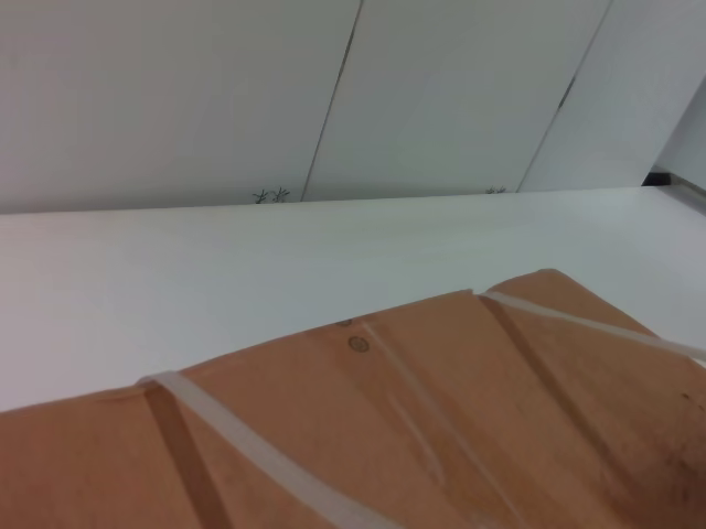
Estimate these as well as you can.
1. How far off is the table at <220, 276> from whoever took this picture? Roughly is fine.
61 cm
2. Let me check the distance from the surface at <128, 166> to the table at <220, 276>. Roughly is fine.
15 cm
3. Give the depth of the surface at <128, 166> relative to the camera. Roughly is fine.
65 cm
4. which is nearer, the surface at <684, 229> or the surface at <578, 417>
the surface at <578, 417>
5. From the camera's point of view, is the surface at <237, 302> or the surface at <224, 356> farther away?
the surface at <237, 302>
